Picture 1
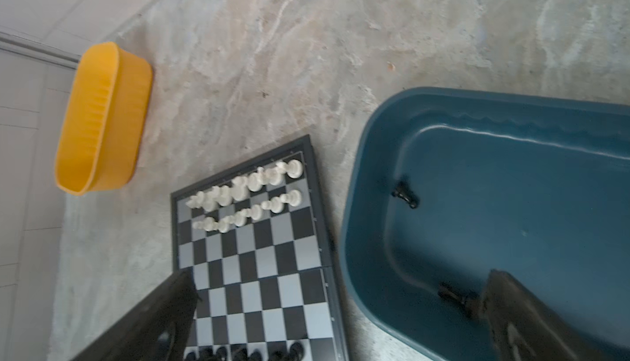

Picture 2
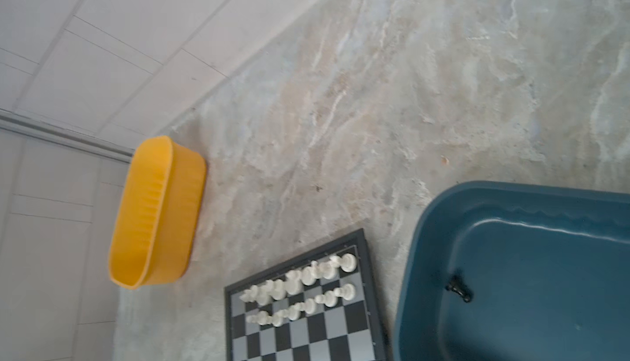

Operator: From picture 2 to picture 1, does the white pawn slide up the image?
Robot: yes
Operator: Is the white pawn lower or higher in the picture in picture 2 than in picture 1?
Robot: lower
